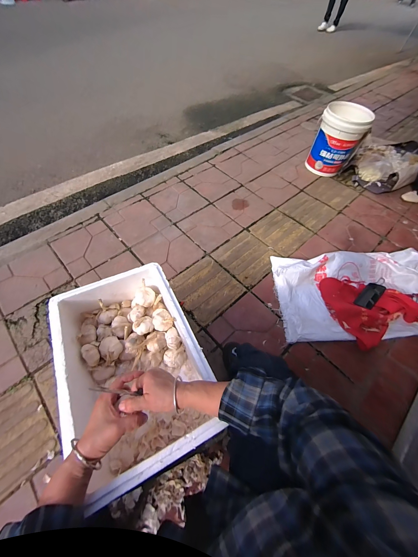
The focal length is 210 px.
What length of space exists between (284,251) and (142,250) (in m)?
0.799

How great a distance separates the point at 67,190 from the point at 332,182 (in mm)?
1911

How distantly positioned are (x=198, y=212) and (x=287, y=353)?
3.126ft

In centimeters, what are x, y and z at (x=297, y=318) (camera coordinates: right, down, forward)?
(40.4, 18.3, 96.6)

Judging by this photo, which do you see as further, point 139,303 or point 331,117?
point 331,117

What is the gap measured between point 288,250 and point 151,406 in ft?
3.570

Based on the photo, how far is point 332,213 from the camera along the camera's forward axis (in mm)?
1404

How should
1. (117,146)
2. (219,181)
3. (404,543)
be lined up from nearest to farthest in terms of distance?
(404,543) < (219,181) < (117,146)

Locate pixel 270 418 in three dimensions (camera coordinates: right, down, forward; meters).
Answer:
(0.094, 0.215, 0.325)

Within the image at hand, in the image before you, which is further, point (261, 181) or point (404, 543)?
point (261, 181)

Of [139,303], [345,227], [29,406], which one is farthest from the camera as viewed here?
[345,227]

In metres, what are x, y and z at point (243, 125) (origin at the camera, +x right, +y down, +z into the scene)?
(0.358, -1.568, 2.174)

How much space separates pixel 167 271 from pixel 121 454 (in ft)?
2.496

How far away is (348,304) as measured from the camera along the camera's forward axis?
3.161 ft

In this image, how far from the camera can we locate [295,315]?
98.4cm

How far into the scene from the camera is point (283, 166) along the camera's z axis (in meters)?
1.652

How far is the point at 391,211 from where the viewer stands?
4.723 feet

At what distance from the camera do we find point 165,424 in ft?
1.678

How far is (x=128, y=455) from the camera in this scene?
1.534 feet

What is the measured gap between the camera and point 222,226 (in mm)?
1299

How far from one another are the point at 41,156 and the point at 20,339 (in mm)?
1510

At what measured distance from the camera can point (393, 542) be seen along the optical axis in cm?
14.6

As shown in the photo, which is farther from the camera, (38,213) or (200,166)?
(200,166)
